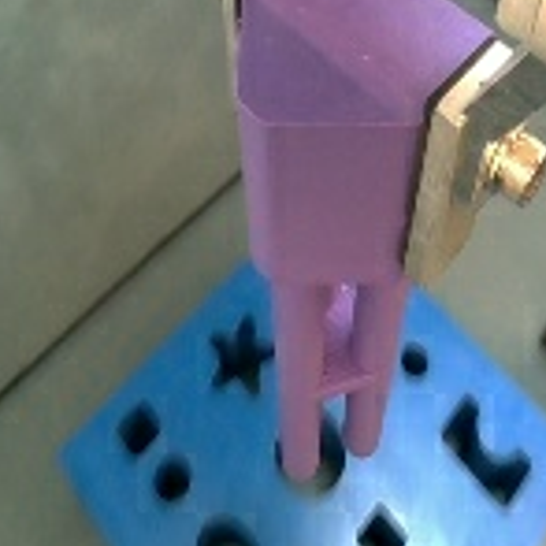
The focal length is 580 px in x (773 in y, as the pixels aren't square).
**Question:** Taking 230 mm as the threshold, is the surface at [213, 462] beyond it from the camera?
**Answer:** Yep

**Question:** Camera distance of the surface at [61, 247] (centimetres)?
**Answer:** 43.7

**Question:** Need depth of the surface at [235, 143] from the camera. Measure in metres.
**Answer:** 0.506

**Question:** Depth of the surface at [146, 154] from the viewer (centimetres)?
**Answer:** 46.5

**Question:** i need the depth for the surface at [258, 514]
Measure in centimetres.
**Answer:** 33.7

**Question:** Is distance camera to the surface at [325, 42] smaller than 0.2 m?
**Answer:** Yep

